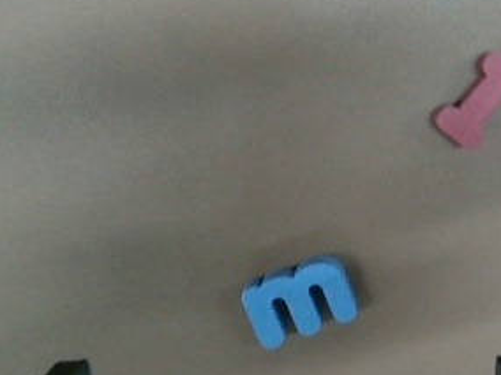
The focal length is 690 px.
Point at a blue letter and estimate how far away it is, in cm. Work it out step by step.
Position in the image: (288, 286)
Edges: (288, 269), (312, 335)
Size in the image = sqrt((312 - 288)**2 + (335 - 269)**2) = 70 px
Physical size ~ 2.5 cm
Depth = focal length * physical size / size in the image = 690 * 2.5 / 70 = 24.6 cm
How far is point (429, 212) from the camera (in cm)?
23.9
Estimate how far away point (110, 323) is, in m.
0.246
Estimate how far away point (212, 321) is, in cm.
24.6
